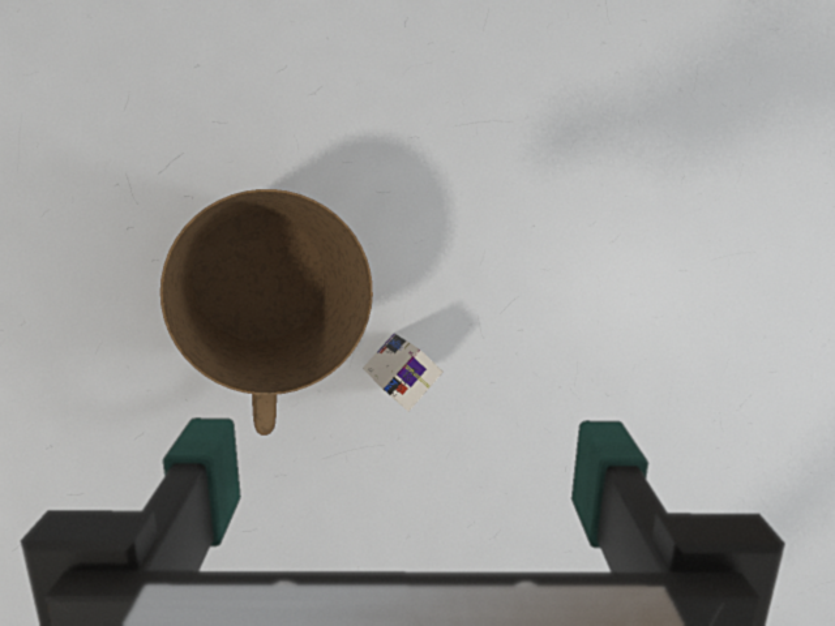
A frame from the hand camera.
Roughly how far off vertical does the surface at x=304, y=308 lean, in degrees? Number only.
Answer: 89
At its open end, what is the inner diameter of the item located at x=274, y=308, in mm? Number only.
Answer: 95
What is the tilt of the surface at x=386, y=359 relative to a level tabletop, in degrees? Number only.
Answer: 90
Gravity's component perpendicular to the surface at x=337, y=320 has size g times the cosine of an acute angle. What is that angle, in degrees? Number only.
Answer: 84
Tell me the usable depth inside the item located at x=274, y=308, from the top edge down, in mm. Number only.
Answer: 87
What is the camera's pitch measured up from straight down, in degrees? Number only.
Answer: 20
